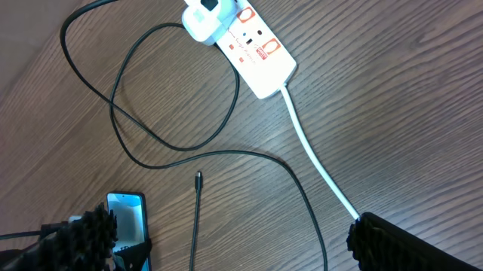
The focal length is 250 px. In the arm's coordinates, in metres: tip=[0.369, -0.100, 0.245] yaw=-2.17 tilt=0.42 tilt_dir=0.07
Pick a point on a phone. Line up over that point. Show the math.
Phone: at (126, 202)
Going straight down, the gripper lands at: (289, 141)
Error right in the picture ≈ -0.269 m
Error up in the picture ≈ -0.116 m
Picture right, in the arm's axes = (cos(yaw), sin(yaw)) = (cos(-2.17), sin(-2.17)) = (-0.564, -0.826)
Picture up, in the arm's axes = (-sin(yaw), cos(yaw)) = (0.826, -0.564)
Move = error right × picture right + error up × picture up = -0.269 × (-0.564, -0.826) + (-0.116) × (0.826, -0.564) = (0.056, 0.288) m
Goal = tip + move = (0.369, -0.100) + (0.056, 0.288) = (0.425, 0.188) m
Length of the move = √(0.056² + 0.288²) = 0.293 m
Lined up already (within 0.02 m)? 0.293 ≥ 0.02, so no
